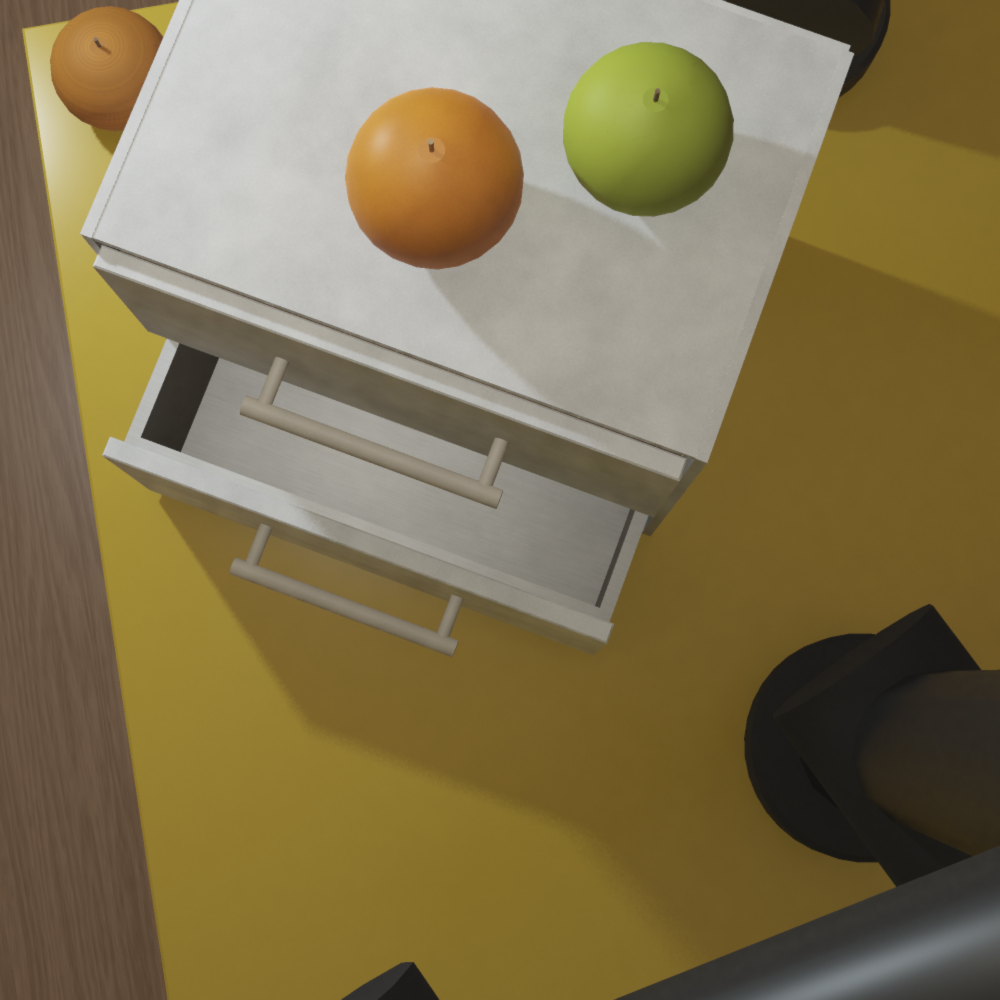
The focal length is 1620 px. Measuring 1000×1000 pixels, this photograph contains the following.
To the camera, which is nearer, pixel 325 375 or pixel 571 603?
pixel 325 375

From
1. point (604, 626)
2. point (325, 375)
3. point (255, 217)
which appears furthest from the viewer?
point (604, 626)

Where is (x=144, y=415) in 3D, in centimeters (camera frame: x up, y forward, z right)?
(5.0, 96.2, -21.1)

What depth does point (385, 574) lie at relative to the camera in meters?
1.02

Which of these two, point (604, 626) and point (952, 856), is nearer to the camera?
point (952, 856)

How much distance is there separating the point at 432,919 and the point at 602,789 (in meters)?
0.14

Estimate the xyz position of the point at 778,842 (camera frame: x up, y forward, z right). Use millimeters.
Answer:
(-219, 1039, 178)

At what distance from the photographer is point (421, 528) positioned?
1.06m

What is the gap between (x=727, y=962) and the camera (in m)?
0.38

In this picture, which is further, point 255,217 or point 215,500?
point 215,500

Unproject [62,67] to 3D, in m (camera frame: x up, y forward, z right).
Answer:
(0.279, 1.045, -0.282)

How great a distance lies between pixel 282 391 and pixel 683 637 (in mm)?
309

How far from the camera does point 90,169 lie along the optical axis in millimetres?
1103

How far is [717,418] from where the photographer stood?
0.79 metres

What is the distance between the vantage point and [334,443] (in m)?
0.85

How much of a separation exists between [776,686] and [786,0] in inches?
16.52

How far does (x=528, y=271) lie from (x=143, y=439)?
11.35 inches

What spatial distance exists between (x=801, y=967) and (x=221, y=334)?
0.57 m

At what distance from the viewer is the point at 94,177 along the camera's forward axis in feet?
3.62

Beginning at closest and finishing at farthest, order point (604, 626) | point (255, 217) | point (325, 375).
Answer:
point (255, 217) < point (325, 375) < point (604, 626)

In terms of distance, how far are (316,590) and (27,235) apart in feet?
3.09

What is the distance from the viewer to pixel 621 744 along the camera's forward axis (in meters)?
1.05

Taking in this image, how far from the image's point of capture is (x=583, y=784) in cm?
104.4
